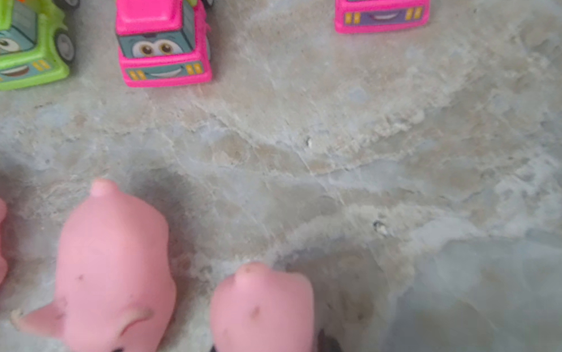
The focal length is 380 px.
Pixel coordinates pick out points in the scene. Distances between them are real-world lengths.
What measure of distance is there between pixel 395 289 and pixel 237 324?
0.052 metres

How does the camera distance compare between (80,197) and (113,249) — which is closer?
(113,249)

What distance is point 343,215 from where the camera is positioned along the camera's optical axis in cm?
12.0

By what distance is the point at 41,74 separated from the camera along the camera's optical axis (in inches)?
5.28

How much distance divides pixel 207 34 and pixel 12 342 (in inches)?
4.59

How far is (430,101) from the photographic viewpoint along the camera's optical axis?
0.400ft

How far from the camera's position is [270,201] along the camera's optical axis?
0.124 meters

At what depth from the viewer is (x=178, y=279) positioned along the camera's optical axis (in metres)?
0.125

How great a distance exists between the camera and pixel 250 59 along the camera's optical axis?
0.133 metres

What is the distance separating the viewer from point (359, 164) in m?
0.122

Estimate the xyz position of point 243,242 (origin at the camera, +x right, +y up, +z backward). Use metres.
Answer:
(-0.012, -0.019, -0.123)

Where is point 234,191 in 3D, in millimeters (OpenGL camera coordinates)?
(-16, -4, -126)

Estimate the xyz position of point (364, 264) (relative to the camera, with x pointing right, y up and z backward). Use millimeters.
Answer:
(25, -24, -117)

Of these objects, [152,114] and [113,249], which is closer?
[113,249]

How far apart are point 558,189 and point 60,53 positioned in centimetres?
16.8

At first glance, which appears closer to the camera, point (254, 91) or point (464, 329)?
point (464, 329)

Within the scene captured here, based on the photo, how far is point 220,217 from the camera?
4.95 inches

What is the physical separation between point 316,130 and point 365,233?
0.034 meters

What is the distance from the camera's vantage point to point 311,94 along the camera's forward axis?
128 mm

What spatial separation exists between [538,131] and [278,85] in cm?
8.2

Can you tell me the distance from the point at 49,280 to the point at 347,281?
0.098 m
